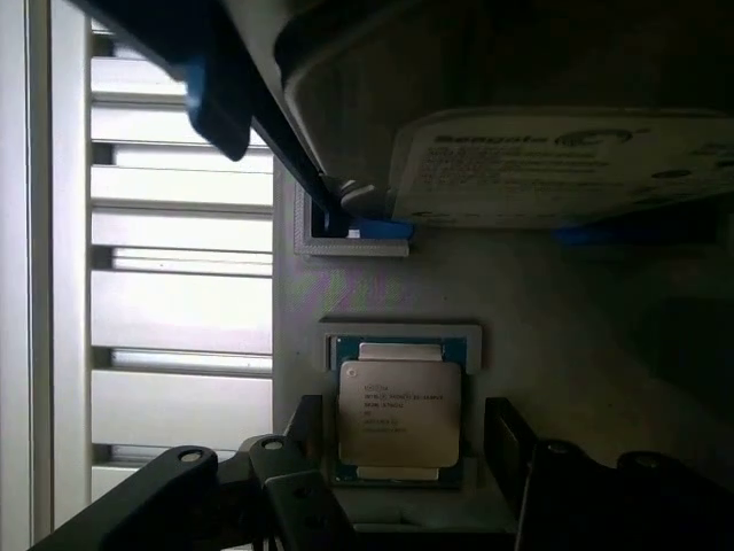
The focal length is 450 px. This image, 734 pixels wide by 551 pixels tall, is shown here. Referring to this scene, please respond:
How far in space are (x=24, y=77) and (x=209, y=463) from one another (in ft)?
0.546

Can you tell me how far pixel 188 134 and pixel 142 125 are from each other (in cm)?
1.8

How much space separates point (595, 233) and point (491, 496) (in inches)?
4.09

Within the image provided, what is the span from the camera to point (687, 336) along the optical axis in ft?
0.532

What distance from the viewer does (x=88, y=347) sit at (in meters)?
0.176

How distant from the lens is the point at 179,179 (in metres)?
0.171

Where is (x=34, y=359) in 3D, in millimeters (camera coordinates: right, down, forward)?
(-131, 31, 176)

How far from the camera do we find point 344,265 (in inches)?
6.52

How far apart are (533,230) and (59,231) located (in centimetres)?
18.0

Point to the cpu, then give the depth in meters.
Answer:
(398, 414), 0.155 meters

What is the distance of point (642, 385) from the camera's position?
0.165 metres

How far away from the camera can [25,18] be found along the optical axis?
6.59 inches

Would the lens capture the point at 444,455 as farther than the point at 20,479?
No

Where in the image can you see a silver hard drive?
(562, 168)

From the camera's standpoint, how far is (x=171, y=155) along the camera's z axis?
0.172 metres

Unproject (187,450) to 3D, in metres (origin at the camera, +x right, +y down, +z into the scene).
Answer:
(-0.040, 0.038, 0.100)

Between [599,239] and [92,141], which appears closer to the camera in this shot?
[599,239]

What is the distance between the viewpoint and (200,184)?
171 mm
